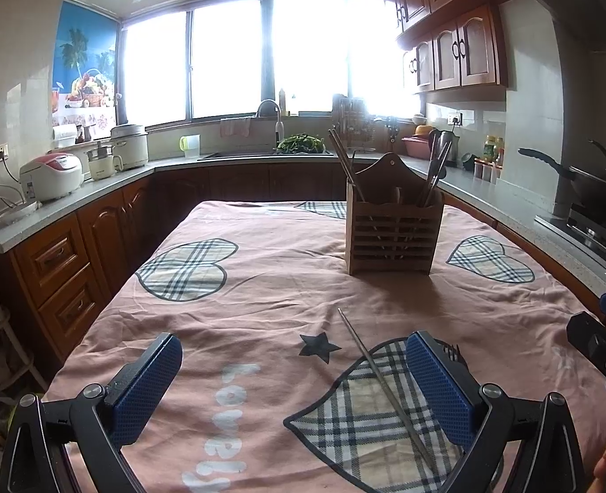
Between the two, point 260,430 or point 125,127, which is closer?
point 260,430

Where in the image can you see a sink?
(245, 154)

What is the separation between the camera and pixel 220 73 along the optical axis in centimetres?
187.9

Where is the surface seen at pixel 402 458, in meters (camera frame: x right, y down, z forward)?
(0.081, 0.165, 0.157)

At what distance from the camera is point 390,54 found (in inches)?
70.70

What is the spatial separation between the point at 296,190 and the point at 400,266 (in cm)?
119.3

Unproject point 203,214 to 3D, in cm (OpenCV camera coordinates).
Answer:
(-26.0, -8.5, 68.2)

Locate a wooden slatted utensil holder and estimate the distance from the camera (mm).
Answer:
(394,230), 398 mm

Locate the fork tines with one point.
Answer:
(453,352)

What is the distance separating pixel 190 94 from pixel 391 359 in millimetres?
2388

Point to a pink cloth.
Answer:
(260,301)

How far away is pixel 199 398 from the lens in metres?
0.211

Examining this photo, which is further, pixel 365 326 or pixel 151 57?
pixel 151 57

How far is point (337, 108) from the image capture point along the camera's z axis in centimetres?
171.3

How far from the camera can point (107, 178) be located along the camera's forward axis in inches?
48.28

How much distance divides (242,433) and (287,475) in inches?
2.13

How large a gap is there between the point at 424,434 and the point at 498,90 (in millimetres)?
1373

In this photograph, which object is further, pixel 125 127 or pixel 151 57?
pixel 151 57

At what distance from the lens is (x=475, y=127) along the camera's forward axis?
1363 mm

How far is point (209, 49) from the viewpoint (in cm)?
177.7

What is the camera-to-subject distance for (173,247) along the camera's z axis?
49.6 cm
